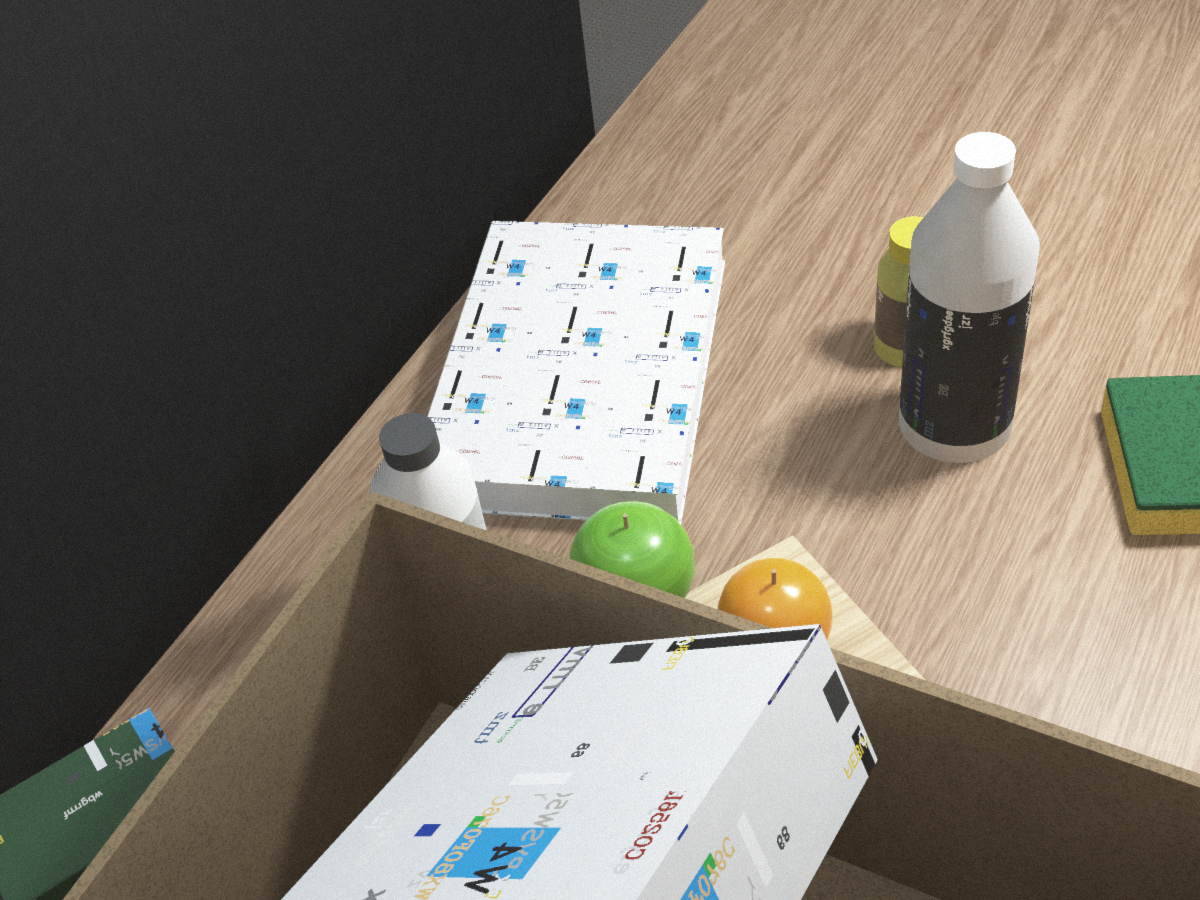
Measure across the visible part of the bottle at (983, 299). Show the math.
True span ≈ 6.6 cm
Edge pixels: (908, 288), (1030, 306)
Span in pixels = √((1030 − 908)² + (306 − 288)²) = 123 px
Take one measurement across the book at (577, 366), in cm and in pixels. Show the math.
True span ≈ 16.6 cm
Edge pixels: (451, 345), (703, 387)
Span in pixels = √((703 − 451)² + (387 − 345)²) = 255 px
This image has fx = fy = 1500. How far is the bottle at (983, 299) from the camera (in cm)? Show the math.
Depth = focal length × true span ÷ span in pixels = 1500 × 6.6 ÷ 123 = 80.5 cm
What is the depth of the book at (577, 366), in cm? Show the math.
Depth = focal length × true span ÷ span in pixels = 1500 × 16.6 ÷ 255 = 97.6 cm
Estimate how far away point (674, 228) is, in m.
1.024
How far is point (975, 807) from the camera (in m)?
0.639
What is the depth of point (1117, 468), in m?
0.874
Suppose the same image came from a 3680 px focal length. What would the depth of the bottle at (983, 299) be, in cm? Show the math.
Depth = focal length × true span ÷ span in pixels = 3680 × 6.6 ÷ 123 = 197.5 cm
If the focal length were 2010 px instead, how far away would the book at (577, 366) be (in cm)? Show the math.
Depth = focal length × true span ÷ span in pixels = 2010 × 16.6 ÷ 255 = 130.8 cm
